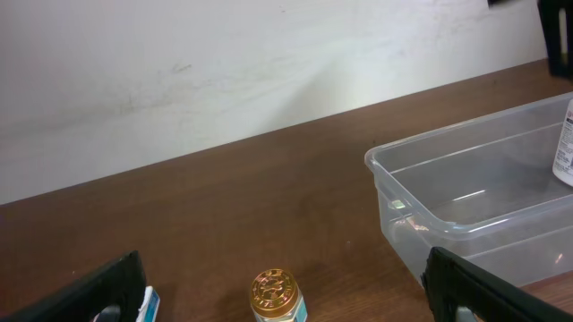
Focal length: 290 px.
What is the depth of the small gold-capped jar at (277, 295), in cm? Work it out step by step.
True size: about 4.1 cm
Endpoints: (250, 295), (302, 295)
Apparent size = 302 - 250 = 52 px
Depth = focal length * true size / apparent size = 290 * 4.1 / 52 = 22.9 cm
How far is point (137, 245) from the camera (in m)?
0.39
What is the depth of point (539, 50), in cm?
69.5
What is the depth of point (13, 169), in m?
0.55
